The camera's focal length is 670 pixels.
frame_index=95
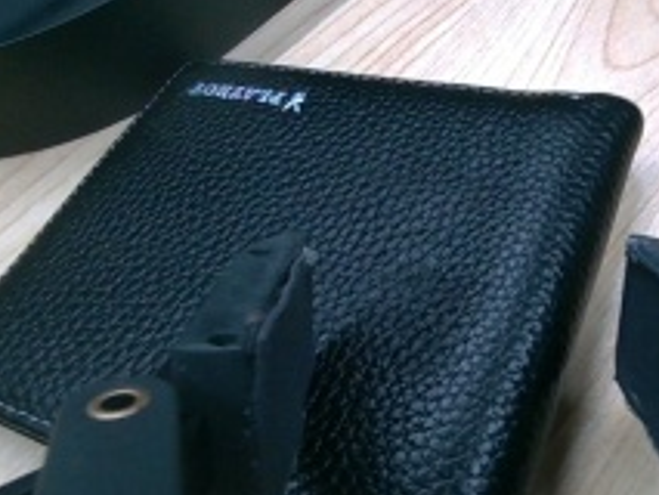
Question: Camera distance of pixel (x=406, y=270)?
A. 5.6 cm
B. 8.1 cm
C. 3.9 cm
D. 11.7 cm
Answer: D. 11.7 cm

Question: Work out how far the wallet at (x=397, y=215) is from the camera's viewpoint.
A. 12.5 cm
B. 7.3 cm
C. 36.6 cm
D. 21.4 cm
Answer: A. 12.5 cm

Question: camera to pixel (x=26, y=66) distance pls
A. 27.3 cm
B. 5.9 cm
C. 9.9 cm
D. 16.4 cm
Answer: D. 16.4 cm

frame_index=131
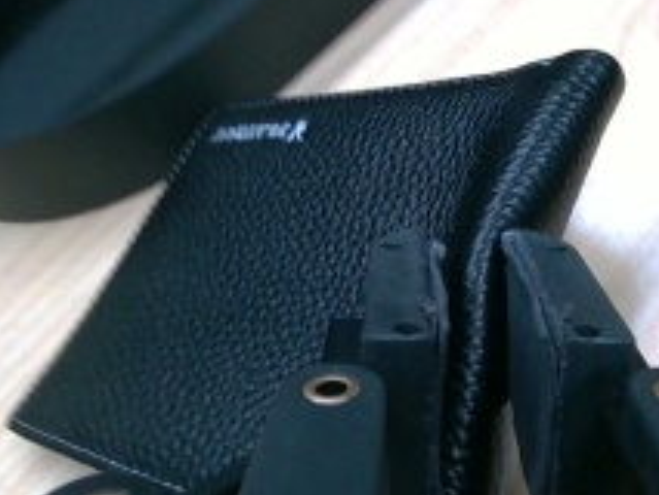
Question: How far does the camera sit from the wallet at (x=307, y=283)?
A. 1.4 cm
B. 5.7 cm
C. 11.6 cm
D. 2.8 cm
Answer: C. 11.6 cm

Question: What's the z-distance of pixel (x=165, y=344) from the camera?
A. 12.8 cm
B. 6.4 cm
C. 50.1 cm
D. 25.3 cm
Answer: A. 12.8 cm

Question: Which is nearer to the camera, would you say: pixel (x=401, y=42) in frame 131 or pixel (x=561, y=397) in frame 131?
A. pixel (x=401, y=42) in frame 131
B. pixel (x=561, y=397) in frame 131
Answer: B. pixel (x=561, y=397) in frame 131

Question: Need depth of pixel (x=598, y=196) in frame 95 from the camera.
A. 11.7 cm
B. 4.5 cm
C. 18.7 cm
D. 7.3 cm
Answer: A. 11.7 cm

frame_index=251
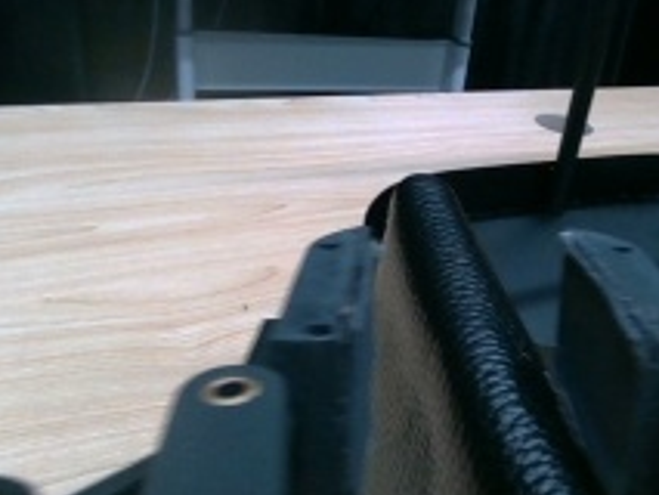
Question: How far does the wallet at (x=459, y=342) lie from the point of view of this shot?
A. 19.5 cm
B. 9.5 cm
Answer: B. 9.5 cm

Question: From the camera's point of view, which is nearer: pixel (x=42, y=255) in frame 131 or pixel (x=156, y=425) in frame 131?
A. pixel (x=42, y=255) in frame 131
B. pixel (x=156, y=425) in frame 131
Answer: B. pixel (x=156, y=425) in frame 131

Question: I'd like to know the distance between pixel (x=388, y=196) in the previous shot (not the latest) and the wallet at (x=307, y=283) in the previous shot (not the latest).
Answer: 2.1 cm

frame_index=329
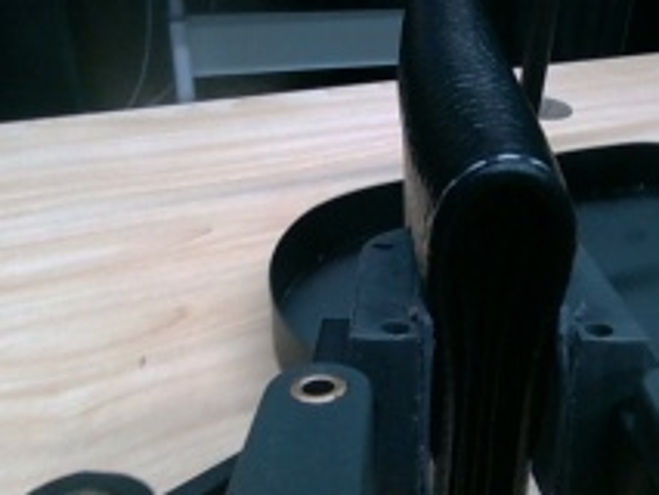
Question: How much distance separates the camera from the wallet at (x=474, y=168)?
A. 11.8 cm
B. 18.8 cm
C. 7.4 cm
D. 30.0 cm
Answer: C. 7.4 cm

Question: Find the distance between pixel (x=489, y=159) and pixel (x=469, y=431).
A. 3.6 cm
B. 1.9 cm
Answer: A. 3.6 cm

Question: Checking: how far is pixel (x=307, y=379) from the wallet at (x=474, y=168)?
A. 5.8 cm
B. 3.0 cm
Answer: B. 3.0 cm

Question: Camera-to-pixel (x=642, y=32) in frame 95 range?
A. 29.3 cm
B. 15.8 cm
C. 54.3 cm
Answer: B. 15.8 cm

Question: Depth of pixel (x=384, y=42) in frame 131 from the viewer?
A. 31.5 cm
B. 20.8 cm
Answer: B. 20.8 cm

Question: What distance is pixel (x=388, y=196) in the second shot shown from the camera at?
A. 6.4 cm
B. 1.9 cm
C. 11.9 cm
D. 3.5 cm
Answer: C. 11.9 cm

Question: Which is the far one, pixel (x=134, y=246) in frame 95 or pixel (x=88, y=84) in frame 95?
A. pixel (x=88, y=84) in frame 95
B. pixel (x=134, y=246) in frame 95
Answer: A. pixel (x=88, y=84) in frame 95

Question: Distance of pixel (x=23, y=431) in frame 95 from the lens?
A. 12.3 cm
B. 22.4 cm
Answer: A. 12.3 cm

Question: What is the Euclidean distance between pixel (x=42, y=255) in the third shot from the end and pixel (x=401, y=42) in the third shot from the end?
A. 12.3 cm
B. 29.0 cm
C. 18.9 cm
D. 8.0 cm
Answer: A. 12.3 cm

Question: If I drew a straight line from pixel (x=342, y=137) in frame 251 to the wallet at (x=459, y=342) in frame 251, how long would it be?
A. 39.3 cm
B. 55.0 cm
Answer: A. 39.3 cm

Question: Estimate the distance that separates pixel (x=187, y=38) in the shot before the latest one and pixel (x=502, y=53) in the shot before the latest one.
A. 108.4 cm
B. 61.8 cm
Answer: A. 108.4 cm

